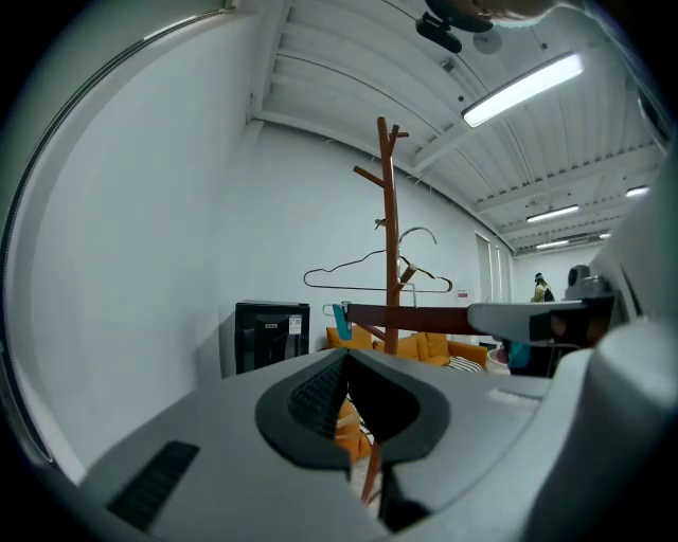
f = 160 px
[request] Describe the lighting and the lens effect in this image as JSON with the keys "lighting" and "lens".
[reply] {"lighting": "bright indoor ceiling lights", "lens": "wide-angle fisheye with dark corners"}
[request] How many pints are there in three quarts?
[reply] Six pints
[request] What's the depth of the spot at pixel (395, 235) in this frame? (in metres)
[reply] 0.370 meters
[request] i need the depth for the stand at (388, 233)
(in metres)
[reply] 0.377 meters
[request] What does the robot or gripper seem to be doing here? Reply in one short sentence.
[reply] It seems to be handling clothes hangers at a wooden coat rack.
[request] Give the depth of the bar at (408, 317) relative to the camera. (in metres)
[reply] 0.174 meters
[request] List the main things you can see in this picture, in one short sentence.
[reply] There is a wooden coat rack, hangers, a small black appliance, an orange-yellow sofa, ceiling lights and parts of a robot or gripper.
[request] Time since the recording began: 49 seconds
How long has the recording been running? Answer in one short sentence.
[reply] The recording has been running for 49 seconds.
